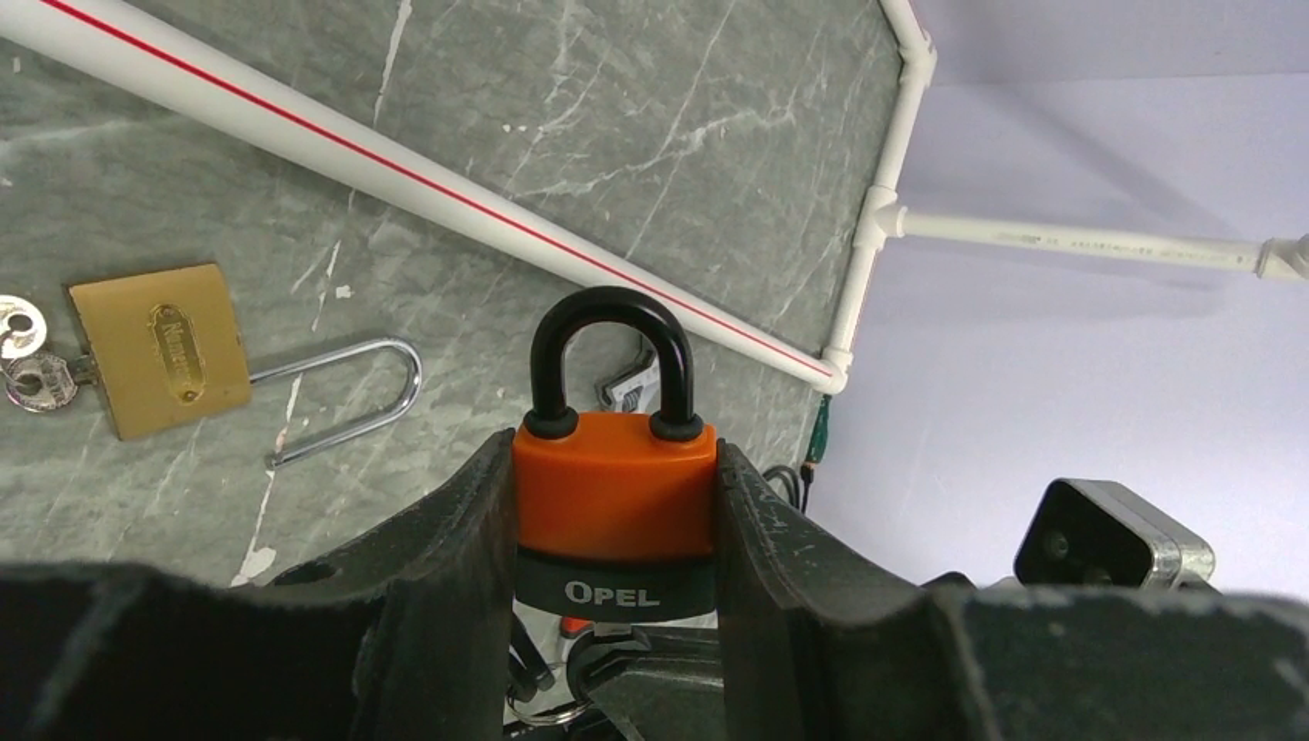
Query: Tell me the x, y and z of the black shackle as seen from the camera, in mm, with x right, y up, z backward.
Result: (-10, 13, -123)
Query: The camera defines the axes x right, y up, z backward. What's the position of the key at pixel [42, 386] relative to it in mm?
Result: (-206, -4, -222)
Query: What is the position of the padlock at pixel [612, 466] expressed in the camera frame? Axes: x right, y up, z backward. Answer in mm.
Result: (-8, -18, -128)
